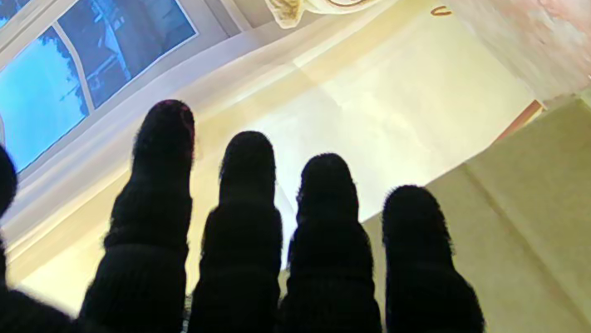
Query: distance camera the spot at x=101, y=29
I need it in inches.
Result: I'd estimate 28.2 inches.
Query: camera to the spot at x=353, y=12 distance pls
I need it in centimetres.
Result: It's 66.7 centimetres away.
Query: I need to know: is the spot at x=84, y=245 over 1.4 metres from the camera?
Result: No
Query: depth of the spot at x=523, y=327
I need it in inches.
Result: 7.8 inches.
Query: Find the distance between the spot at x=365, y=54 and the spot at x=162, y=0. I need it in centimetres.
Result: Looks like 33.3 centimetres.
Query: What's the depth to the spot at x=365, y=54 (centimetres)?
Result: About 65.2 centimetres from the camera.
